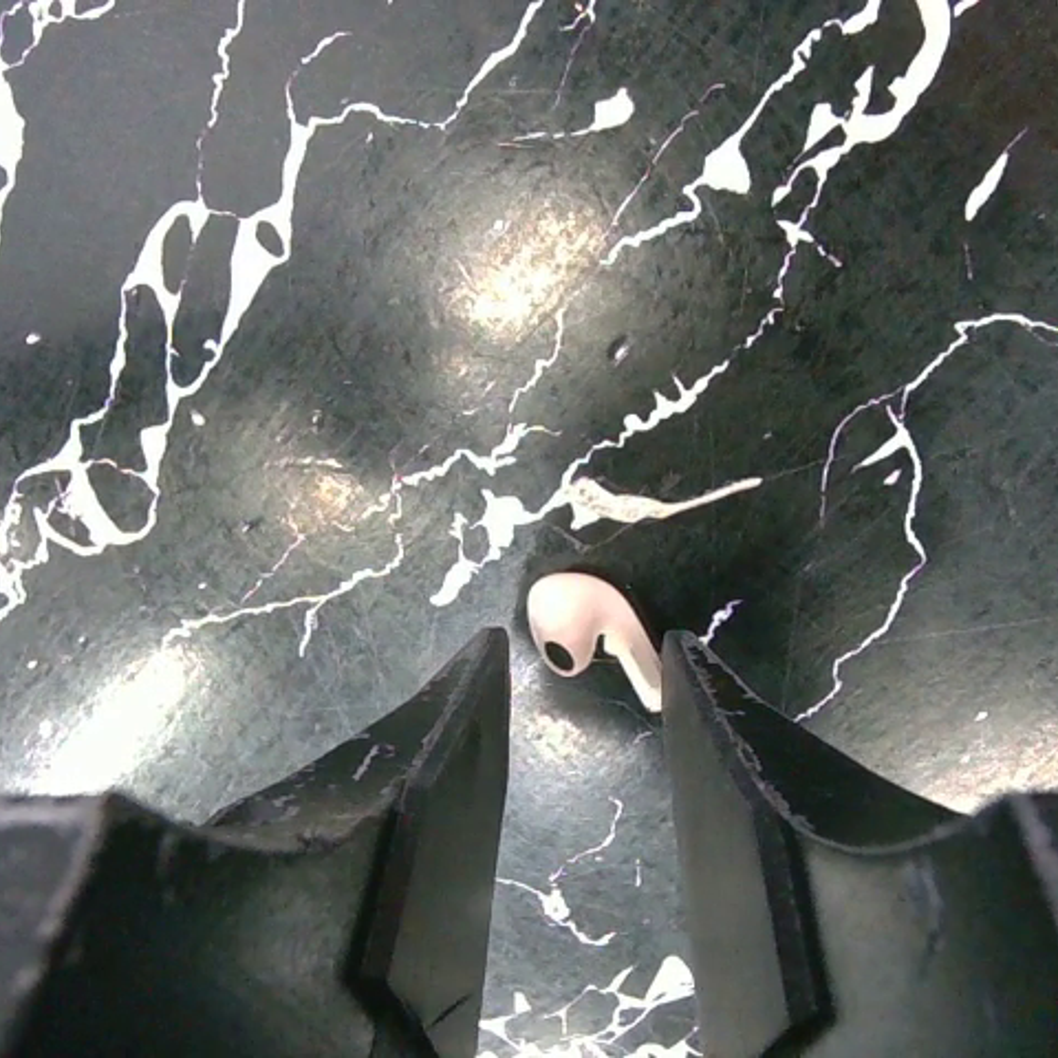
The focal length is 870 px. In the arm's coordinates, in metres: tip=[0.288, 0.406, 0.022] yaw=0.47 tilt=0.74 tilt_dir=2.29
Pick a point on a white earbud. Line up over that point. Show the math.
White earbud: at (571, 607)
Going straight down, the gripper lands at: (582, 645)
Offset right in the image ≈ -0.002 m
Offset up in the image ≈ 0.007 m
Image right, in the arm's axes = (cos(yaw), sin(yaw)) = (cos(0.47), sin(0.47)) = (0.892, 0.453)
Image up, in the arm's axes = (-sin(yaw), cos(yaw)) = (-0.453, 0.892)
Move = offset right · image right + offset up · image up = -0.002 · (0.892, 0.453) + 0.007 · (-0.453, 0.892) = (-0.005, 0.005) m
Goal = tip + move = (0.288, 0.406) + (-0.005, 0.005) = (0.283, 0.411) m
Length of the move = √((-0.005)² + 0.005²) = 0.007 m
Already lined up (within 0.02 m)? 0.007 < 0.02, so yes
